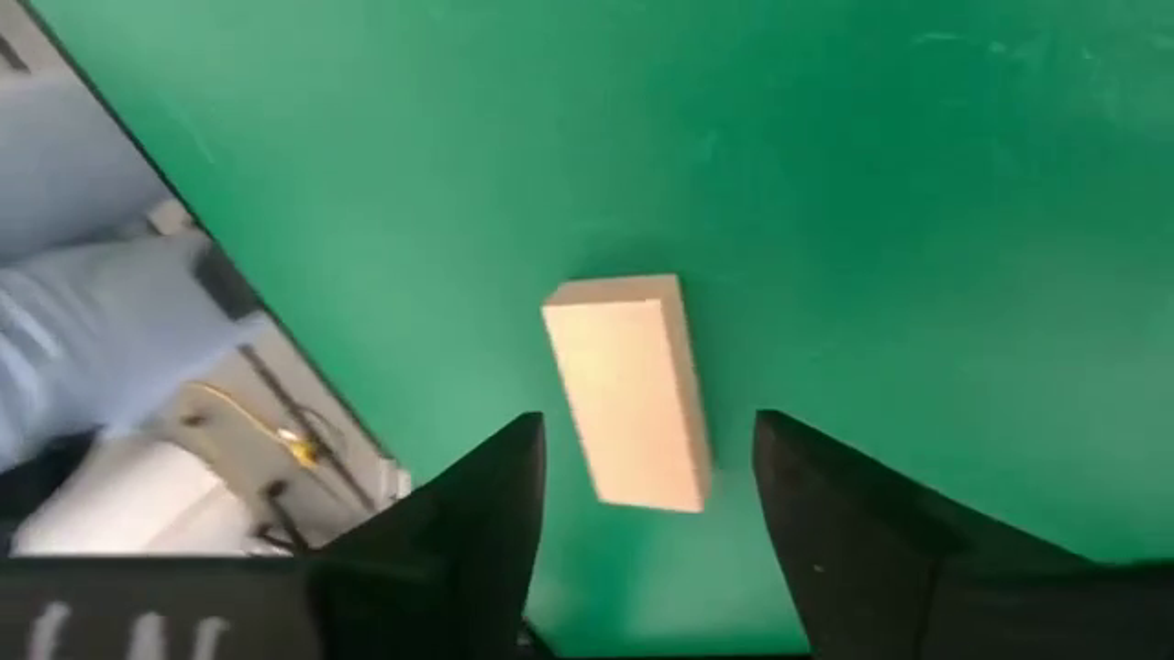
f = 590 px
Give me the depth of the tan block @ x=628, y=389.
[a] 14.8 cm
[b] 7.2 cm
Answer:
[a]
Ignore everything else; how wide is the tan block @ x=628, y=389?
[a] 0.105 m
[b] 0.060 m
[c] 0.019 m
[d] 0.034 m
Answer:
[d]
